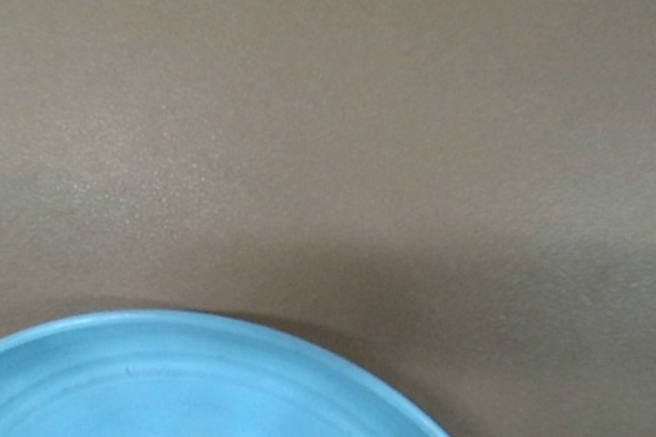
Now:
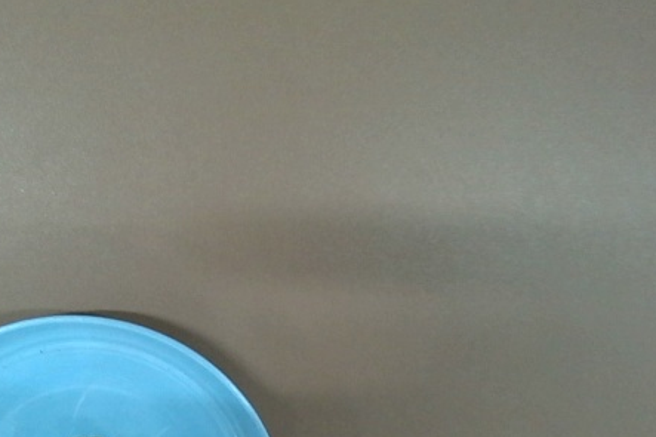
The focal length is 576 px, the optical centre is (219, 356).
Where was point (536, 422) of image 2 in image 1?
out of view
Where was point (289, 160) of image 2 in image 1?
[642, 52]
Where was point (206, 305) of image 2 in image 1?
[430, 322]
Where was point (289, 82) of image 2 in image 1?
out of view
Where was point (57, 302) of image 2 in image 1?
[163, 290]
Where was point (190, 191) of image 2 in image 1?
[431, 106]
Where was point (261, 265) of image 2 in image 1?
[547, 257]
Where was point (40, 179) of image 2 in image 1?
[162, 70]
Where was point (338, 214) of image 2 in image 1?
out of view
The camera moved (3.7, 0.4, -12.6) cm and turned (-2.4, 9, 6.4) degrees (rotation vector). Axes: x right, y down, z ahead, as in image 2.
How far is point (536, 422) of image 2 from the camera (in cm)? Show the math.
Same point in image 1: out of view, so can't triangulate
Depth by eye ≈ 31.6 cm
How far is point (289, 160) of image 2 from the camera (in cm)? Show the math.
Same point in image 1: (642, 52)
Lens distortion: small
Corrected for the turn = (642, 52) rotated by (2.4, -9, -6.4) degrees = (490, 12)
Disparity in x = 490 − 289 = 201 px
Pixels from centre = 490 − 219 = 271 px
Depth = (focal length × move right − pixels from centre × move ahead) / disparity = (576 × 3.7 − 271 × (-12.6)) / 201 = (2131.2 − (-3414.6)) / 201 = 5545.8 / 201 = 27.6 cm
